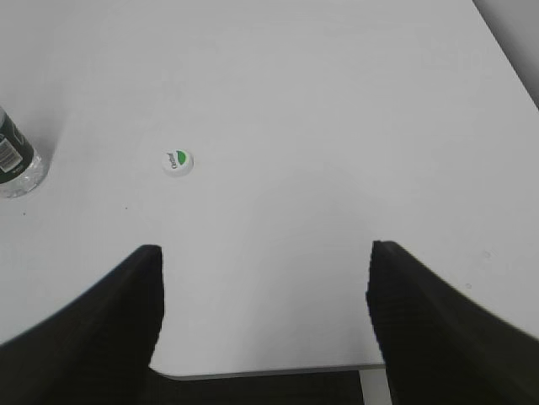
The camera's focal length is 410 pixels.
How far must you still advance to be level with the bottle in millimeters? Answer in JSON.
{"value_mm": 276}
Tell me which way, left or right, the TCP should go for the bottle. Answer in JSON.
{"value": "left"}
